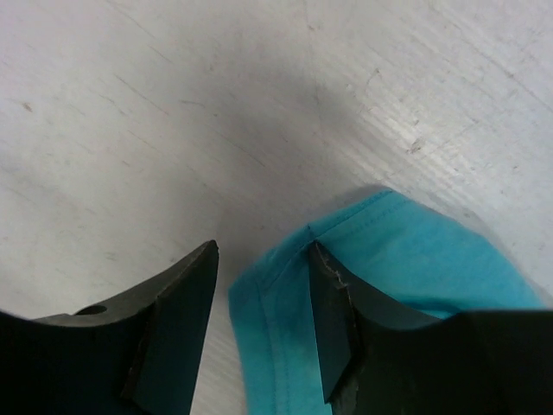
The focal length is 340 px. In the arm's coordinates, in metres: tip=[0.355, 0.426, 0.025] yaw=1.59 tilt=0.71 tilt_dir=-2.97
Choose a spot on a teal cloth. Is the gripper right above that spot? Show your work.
Teal cloth: at (413, 252)
Spot straight below the gripper: (263, 247)
Offset right in the picture ≈ 0.064 m
Offset up in the picture ≈ 0.002 m
Picture right, in the arm's axes = (cos(yaw), sin(yaw)) = (cos(1.59), sin(1.59)) = (-0.019, 1.000)
Picture up, in the arm's axes = (-sin(yaw), cos(yaw)) = (-1.000, -0.019)
Move = offset right × picture right + offset up × picture up = 0.064 × (-0.019, 1.000) + 0.002 × (-1.000, -0.019) = (-0.003, 0.064) m
New position = tip + move = (0.355, 0.426) + (-0.003, 0.064) = (0.352, 0.490) m
Length of the move = √((-0.003)² + 0.064²) = 0.064 m
Lined up (within 0.02 m)? 0.064 ≥ 0.02, so no
